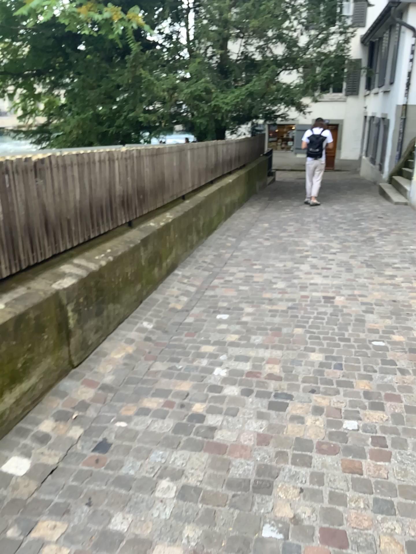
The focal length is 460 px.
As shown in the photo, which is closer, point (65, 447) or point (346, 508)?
point (346, 508)

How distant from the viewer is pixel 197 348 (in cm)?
318

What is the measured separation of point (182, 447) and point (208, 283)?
2.54 meters

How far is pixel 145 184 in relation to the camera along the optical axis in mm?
4391

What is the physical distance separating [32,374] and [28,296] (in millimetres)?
402

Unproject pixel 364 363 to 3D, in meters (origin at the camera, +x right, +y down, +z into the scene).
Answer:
(0.98, 0.58, 2.89)

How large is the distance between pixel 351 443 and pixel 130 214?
8.71ft

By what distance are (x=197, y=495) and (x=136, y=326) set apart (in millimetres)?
1838

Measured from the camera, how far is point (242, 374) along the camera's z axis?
2.82 meters

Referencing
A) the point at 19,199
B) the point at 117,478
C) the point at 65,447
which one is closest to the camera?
the point at 117,478

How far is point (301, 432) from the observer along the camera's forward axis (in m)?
2.23

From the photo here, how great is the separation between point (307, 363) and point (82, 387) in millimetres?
1381

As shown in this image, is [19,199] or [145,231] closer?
[19,199]

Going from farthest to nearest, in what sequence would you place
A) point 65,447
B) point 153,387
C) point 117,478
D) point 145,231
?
point 145,231 → point 153,387 → point 65,447 → point 117,478

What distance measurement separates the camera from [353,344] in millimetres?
3172

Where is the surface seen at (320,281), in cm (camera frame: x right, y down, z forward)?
(113, 10, 459)

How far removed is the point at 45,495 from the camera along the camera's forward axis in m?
1.87

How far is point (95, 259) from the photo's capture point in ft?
10.3

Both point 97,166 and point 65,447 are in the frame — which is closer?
point 65,447

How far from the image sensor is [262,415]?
239cm

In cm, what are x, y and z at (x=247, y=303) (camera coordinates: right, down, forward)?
(35, 28, 403)

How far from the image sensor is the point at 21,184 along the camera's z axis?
2.43m

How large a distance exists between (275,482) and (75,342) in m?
1.49
